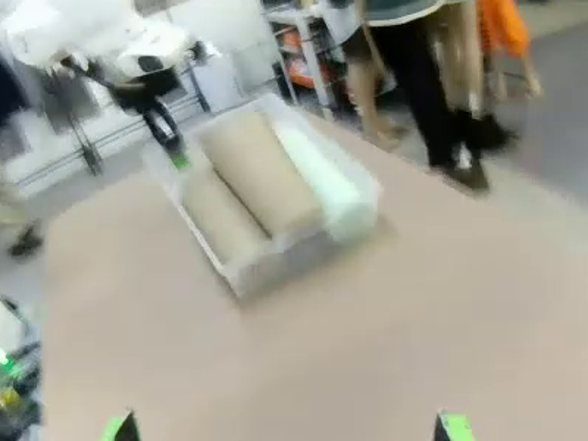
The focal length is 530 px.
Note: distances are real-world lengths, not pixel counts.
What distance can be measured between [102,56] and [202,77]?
354.4cm

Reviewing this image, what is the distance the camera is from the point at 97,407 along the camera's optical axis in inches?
21.18

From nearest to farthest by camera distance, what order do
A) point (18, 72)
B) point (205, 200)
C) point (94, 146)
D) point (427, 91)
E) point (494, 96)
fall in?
1. point (205, 200)
2. point (427, 91)
3. point (494, 96)
4. point (18, 72)
5. point (94, 146)

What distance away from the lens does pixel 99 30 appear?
575 mm

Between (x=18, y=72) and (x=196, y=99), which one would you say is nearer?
(x=18, y=72)

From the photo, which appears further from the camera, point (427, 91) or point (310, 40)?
point (310, 40)

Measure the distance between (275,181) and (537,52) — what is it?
11.803 feet

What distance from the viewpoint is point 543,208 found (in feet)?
6.563

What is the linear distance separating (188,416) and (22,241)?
10.854ft

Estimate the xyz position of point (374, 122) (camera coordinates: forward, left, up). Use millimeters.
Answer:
(2765, -421, 519)

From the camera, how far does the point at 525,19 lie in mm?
4240

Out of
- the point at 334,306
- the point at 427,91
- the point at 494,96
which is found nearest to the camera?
the point at 334,306

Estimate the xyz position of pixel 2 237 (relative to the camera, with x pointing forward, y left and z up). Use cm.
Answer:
(359.8, 219.3, -8.8)

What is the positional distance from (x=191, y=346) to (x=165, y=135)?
0.282m

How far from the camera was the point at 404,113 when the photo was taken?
311.2 cm

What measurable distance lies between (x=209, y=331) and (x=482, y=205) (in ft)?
1.199

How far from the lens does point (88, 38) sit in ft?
1.898

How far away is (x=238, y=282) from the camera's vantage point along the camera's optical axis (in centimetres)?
60.8

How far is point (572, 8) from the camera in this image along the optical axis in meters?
4.280

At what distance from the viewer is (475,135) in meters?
2.442

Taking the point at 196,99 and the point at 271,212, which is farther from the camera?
the point at 196,99

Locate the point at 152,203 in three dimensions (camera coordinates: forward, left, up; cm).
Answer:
(94.6, 25.7, 3.3)

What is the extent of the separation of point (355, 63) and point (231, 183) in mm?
2042
